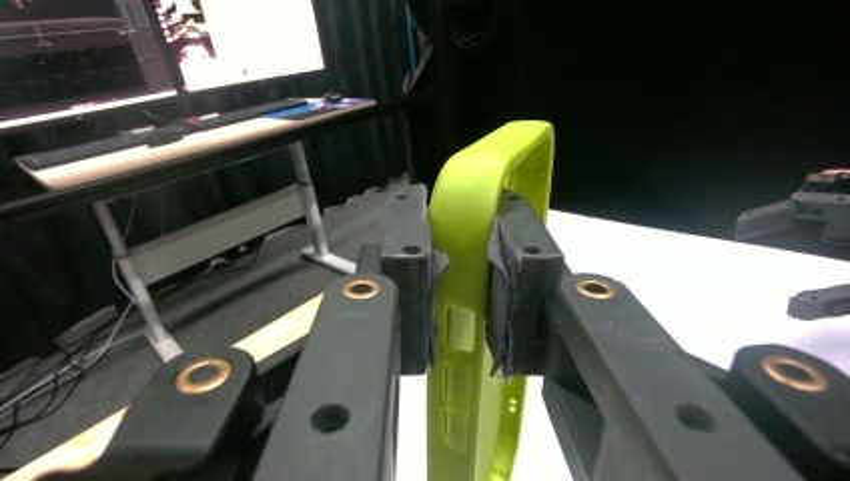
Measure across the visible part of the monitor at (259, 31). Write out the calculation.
Real size: about 57.7 cm
Edges: (168, 47), (315, 22)
Apparent size = sqrt((315 - 168)^2 + (47 - 22)^2) = 149 px
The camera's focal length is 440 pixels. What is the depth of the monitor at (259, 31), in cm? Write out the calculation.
Depth = focal length * real size / apparent size = 440 * 57.7 / 149 = 170.4 cm
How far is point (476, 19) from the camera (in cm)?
142.8
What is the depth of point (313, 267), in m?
2.038
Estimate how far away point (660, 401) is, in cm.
5.2
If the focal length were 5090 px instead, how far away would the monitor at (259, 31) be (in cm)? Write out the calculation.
Depth = focal length * real size / apparent size = 5090 * 57.7 / 149 = 1971.1 cm
